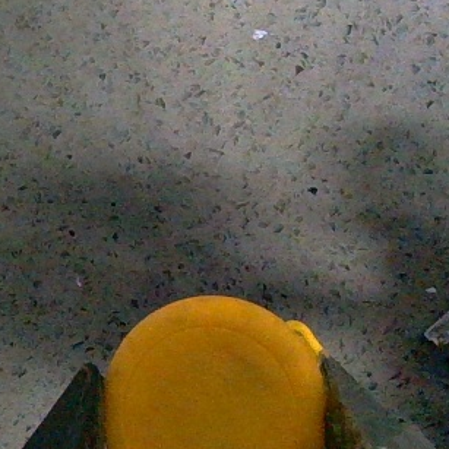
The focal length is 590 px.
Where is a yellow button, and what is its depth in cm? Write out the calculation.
Position in the image: (214, 385)
Edge pixels: (106, 415), (323, 415)
Apparent size = 323 - 106 = 217 px
Physical size ≈ 3.3 cm
Distance from the camera = focal length × physical size / apparent size = 590 × 3.3 / 217 = 9.0 cm
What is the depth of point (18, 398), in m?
0.171
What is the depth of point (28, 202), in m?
0.184
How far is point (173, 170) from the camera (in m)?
0.179
